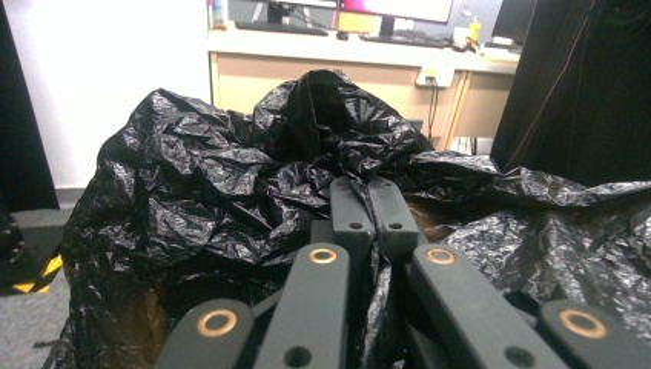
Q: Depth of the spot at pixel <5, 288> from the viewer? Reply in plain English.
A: Maybe 1.03m.
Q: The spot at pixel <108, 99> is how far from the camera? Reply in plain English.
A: 1.28m from the camera.
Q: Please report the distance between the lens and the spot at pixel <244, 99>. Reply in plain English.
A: Looks like 1.42m.
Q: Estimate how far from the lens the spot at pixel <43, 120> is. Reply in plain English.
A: I'd estimate 1.27m.
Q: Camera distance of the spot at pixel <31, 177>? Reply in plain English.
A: 1.13m.
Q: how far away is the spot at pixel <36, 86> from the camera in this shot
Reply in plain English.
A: That's 1.21m.
